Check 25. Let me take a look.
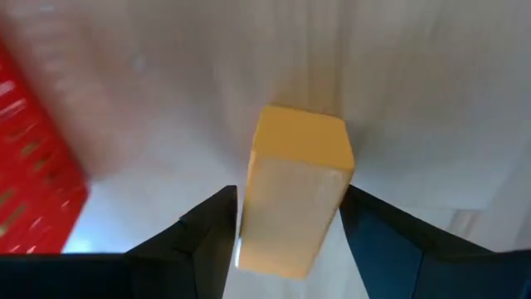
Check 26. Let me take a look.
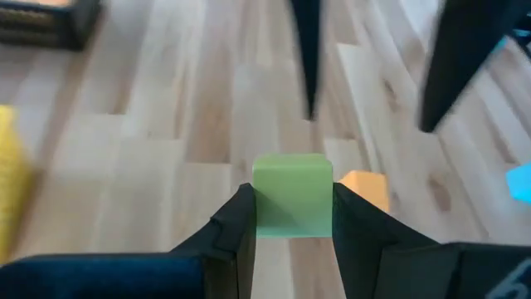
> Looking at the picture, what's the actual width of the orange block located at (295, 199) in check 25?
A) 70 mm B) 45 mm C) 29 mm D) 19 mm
C
